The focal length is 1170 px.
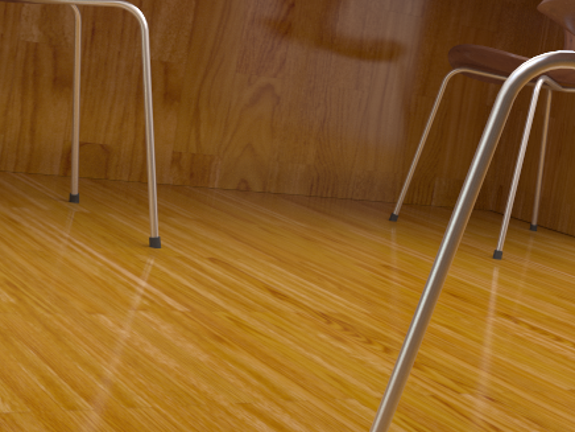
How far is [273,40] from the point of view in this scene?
2588 millimetres

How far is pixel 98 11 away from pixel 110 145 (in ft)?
0.90

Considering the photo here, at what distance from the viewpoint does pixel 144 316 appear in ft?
4.55

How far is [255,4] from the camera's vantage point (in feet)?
8.37

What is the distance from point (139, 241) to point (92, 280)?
32 centimetres

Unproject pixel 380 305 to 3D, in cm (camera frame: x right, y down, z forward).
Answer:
(13, 12, 163)

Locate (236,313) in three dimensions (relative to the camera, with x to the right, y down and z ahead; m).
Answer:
(-0.06, 0.12, 1.46)

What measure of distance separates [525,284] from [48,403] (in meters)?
1.11

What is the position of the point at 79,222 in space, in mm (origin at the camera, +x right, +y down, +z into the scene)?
(-328, 9, 1931)

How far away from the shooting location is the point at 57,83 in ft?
7.81

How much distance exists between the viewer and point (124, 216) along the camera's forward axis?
81.0 inches

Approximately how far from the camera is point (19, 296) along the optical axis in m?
1.40

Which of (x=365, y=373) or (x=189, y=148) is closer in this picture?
(x=365, y=373)

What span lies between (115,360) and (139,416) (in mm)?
167

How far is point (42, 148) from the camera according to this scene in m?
2.39

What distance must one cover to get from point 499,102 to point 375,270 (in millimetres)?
1121

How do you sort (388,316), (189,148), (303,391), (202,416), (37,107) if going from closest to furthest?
(202,416) → (303,391) → (388,316) → (37,107) → (189,148)

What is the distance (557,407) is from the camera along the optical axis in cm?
124

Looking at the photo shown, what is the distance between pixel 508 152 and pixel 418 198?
10.8 inches

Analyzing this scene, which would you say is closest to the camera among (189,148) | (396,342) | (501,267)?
(396,342)

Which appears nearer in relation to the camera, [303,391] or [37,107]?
[303,391]

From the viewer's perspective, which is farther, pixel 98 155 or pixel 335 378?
pixel 98 155

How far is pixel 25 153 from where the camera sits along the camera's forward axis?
7.81 ft
